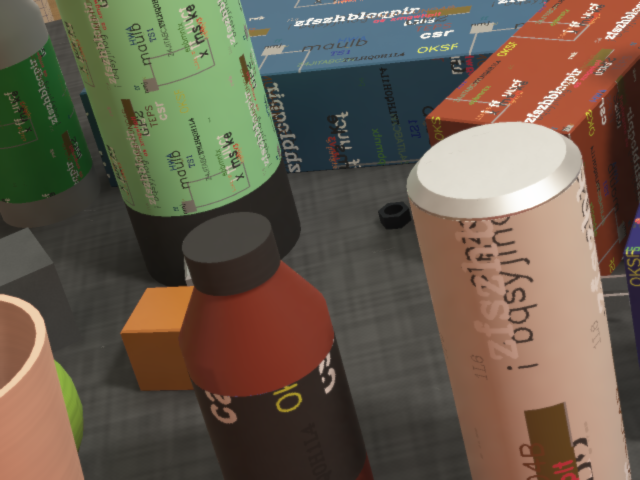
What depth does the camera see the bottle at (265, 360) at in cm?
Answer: 48.2
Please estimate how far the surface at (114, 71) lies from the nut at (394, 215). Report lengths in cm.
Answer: 14.6
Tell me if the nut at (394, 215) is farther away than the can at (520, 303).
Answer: yes
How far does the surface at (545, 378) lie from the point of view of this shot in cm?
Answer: 45.7
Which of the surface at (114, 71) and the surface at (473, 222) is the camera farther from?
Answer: surface at (114, 71)
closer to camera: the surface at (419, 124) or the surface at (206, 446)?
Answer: surface at (206, 446)
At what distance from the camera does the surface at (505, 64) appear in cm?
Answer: 63.1
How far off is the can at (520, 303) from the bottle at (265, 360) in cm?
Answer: 8.9
